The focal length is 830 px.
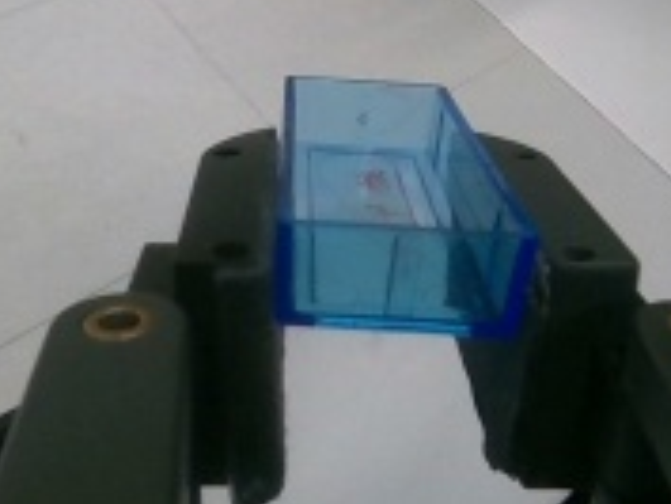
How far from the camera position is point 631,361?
0.08 m

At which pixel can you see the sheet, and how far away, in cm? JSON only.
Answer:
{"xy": [627, 5], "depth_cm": 30.1}

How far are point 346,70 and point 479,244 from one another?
0.17 m

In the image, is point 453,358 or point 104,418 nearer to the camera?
point 104,418

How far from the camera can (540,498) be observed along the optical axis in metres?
0.20

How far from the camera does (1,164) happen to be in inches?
8.33

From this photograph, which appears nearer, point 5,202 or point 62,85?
point 5,202

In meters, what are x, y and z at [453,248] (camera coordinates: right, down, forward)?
(0.013, 0.000, 0.090)

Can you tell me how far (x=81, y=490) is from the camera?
0.06m

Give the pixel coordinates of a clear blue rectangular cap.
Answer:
(388, 198)

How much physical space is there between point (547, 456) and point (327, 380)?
11.0cm

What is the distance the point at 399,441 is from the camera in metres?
0.20

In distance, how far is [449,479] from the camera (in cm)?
19.3

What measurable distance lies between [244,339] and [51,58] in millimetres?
177

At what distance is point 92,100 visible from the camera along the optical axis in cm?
22.9

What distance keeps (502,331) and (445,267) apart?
10 mm

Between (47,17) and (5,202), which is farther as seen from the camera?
(47,17)

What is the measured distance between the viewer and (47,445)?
0.06 metres

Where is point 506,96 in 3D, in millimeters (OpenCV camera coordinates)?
(54, -49, 265)
